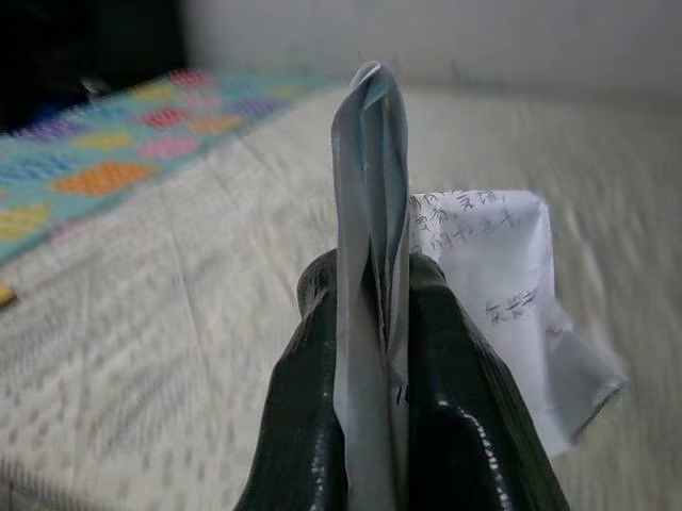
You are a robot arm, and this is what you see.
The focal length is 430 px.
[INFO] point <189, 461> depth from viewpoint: 11.8 inches
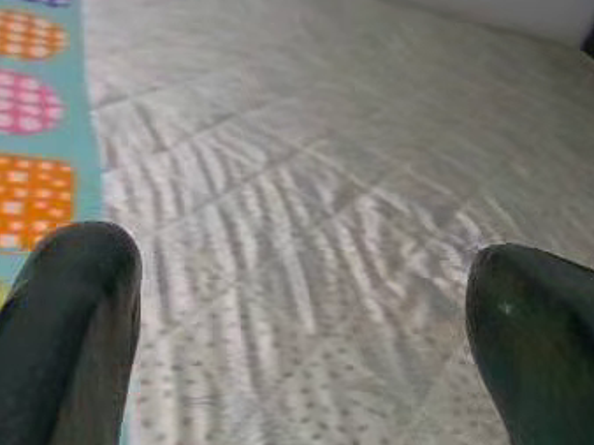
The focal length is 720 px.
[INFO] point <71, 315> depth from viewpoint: 2.9 inches
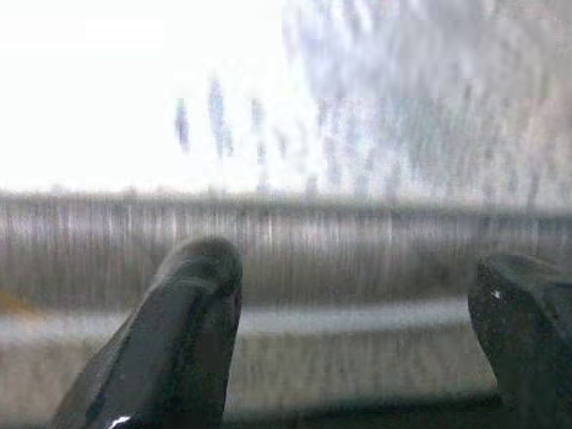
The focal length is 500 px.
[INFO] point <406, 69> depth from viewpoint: 13.9 inches
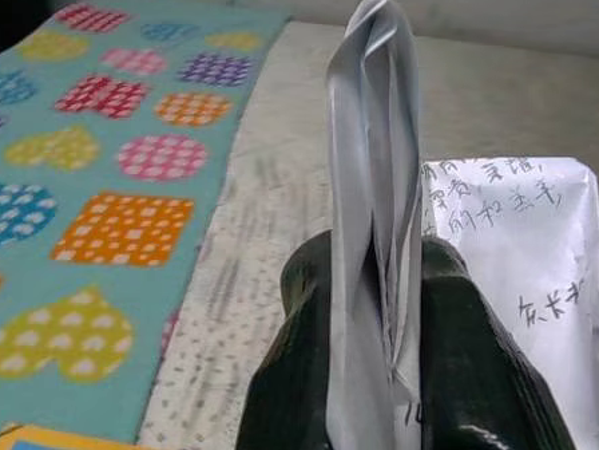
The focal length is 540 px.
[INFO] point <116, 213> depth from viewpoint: 27.4 inches
